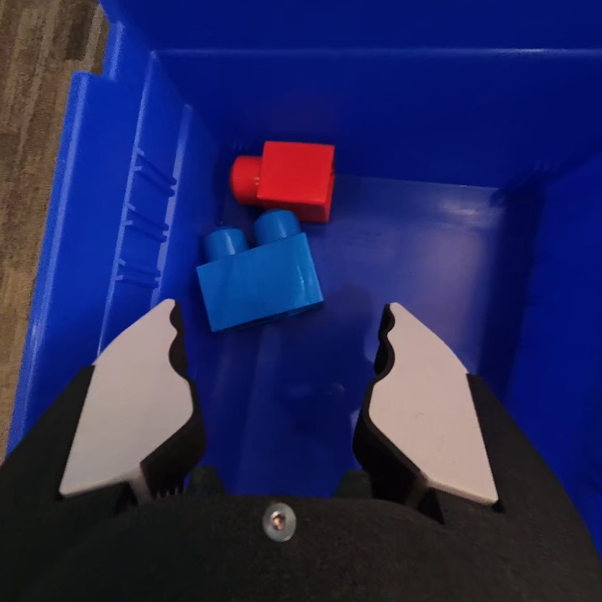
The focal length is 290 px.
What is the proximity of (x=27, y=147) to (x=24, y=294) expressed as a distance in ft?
1.863

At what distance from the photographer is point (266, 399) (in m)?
0.181

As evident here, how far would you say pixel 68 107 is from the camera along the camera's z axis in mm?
97

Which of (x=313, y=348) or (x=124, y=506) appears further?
(x=313, y=348)

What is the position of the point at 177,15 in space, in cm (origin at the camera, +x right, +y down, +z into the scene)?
(-4.6, -10.3, 11.0)

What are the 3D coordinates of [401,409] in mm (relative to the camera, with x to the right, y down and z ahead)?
(25, 28, 75)

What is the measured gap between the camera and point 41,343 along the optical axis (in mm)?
94

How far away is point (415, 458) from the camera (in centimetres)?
6.4

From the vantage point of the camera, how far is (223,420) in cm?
18.2

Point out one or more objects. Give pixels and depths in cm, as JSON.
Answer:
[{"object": "two-stud blue block", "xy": [260, 292], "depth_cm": 15.4}, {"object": "blue bin", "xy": [424, 101], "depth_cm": 13.3}, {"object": "one-stud red block", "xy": [294, 179], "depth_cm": 15.9}]

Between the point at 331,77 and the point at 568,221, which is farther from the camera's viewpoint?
the point at 568,221

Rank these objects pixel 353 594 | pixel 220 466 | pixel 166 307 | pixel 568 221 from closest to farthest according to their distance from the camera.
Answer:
1. pixel 353 594
2. pixel 166 307
3. pixel 568 221
4. pixel 220 466

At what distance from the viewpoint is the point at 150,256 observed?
137mm

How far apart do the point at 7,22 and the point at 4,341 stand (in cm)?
127.1

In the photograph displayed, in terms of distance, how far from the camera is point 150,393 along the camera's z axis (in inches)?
2.90

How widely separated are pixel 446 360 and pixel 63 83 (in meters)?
1.614

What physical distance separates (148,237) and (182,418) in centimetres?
9.9

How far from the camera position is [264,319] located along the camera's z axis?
160 millimetres
